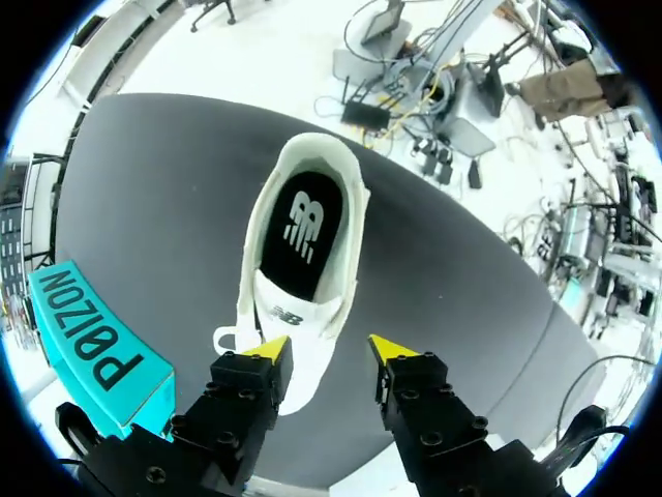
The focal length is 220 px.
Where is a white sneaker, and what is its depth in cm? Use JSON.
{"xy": [304, 235], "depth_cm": 18.9}
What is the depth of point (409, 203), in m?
0.23
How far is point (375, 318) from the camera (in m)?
0.24
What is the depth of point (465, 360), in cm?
25.9
